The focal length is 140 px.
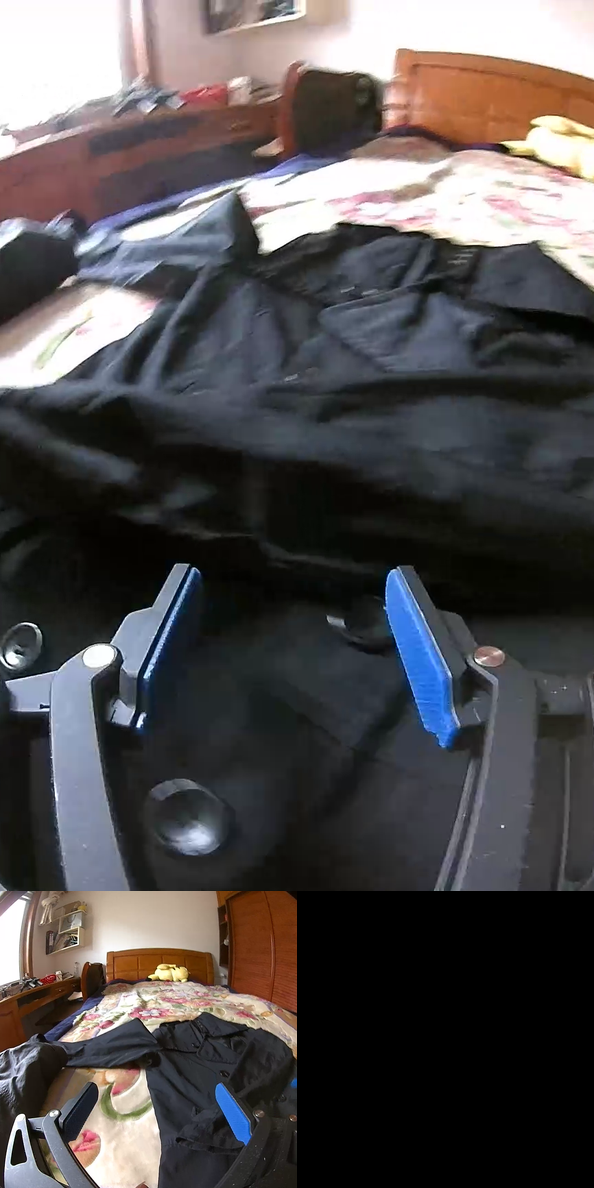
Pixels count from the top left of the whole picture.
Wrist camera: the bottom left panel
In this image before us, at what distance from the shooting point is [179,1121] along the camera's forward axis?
17.4cm

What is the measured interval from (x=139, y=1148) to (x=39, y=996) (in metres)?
1.355

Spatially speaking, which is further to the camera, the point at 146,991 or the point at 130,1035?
the point at 146,991

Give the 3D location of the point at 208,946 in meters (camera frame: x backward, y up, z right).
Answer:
(-1.514, 1.301, 0.811)

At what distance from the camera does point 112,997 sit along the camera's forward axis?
1.077 meters

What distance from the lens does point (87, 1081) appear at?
0.900 feet

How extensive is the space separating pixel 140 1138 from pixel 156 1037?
27.3 cm

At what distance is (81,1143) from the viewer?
0.480 ft

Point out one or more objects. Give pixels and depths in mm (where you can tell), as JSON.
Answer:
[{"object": "yellow plush toy", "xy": [168, 972], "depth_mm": 1422}, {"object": "black coat", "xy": [205, 1074], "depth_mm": 266}, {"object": "floral blanket", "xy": [182, 1001], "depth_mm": 885}, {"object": "wooden-headboard bed", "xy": [160, 960], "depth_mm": 1552}, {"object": "long wooden desk", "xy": [22, 1001]}]

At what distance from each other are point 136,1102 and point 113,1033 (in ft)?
0.705

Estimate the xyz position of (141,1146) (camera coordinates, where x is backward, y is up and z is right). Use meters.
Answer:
(-0.151, -0.146, -0.011)

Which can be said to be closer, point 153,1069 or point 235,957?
point 153,1069

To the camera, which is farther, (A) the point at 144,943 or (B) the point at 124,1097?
(A) the point at 144,943

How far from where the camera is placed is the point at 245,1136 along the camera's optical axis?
4.8 cm

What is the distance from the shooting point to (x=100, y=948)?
149.1cm

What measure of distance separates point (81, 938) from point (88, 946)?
0.169m

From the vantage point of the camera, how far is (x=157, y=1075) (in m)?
0.268

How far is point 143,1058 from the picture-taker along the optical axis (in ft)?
0.984
